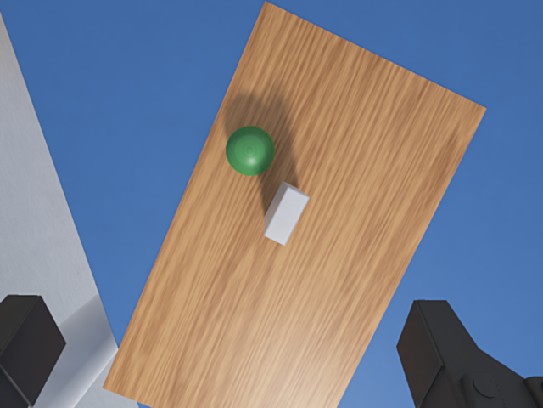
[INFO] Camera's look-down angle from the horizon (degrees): 83
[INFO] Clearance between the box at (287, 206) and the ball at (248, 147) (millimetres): 17
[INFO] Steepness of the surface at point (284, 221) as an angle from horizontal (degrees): 0
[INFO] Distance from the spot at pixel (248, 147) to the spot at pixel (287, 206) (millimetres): 60
